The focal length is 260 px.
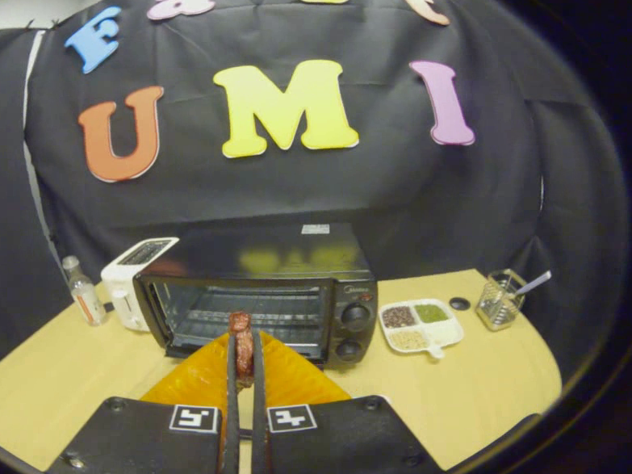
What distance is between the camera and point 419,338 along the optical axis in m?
0.41

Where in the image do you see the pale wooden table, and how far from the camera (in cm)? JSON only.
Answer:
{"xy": [63, 390], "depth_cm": 19.5}

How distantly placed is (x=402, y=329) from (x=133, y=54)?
3.662ft

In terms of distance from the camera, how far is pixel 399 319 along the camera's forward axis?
47.6cm

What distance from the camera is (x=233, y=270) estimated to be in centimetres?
32.0

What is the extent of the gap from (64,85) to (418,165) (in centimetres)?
124.6

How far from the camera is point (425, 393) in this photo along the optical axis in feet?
0.98

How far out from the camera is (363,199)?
2.215 ft

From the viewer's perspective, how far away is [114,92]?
49.1 centimetres

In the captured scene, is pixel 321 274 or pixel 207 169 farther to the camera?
pixel 207 169

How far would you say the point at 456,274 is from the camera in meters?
0.66

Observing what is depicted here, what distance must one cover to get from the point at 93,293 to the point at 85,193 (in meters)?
0.44

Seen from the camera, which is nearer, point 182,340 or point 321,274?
point 321,274

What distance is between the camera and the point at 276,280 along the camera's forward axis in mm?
303

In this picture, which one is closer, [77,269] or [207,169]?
[77,269]

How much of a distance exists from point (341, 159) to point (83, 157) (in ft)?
2.61

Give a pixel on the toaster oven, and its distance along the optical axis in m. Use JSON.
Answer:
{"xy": [260, 301], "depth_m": 0.506}

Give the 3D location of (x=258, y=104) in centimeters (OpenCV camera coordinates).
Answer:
(-12.8, -40.0, 58.9)

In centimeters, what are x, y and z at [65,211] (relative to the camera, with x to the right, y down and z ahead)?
(-84.3, -10.4, 57.7)
